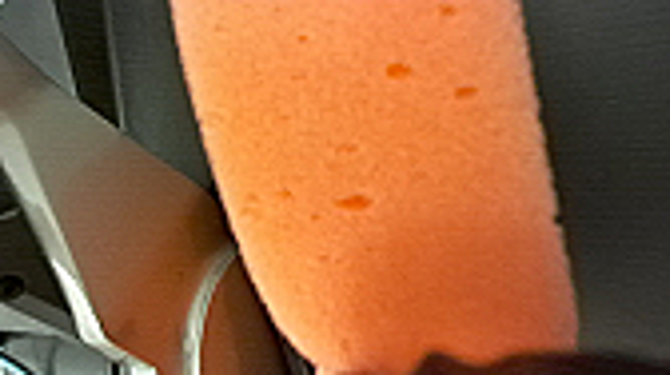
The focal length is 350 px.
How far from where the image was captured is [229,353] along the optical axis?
14.8cm

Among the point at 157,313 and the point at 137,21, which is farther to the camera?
the point at 137,21

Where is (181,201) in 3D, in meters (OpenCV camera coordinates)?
(-0.063, 0.005, 0.152)

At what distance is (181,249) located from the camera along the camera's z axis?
0.145m

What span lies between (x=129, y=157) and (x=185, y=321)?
7.1 cm

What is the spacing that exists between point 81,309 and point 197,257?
0.043 meters

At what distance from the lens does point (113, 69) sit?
0.309 metres

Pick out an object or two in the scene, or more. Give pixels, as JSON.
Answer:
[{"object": "orange-red sponge", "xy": [380, 181]}]

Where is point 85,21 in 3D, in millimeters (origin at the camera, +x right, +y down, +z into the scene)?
(-208, -147, 300)

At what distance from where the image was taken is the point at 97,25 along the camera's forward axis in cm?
30.6

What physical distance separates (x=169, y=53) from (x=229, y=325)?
0.727 feet

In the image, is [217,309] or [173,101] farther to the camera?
[173,101]

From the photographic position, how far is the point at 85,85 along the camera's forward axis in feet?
0.965

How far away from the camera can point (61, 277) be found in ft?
0.392

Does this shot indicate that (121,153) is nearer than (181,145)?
Yes

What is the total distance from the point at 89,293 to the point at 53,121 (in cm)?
6.6

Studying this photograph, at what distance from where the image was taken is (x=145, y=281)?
5.19 inches

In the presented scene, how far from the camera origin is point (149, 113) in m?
0.293
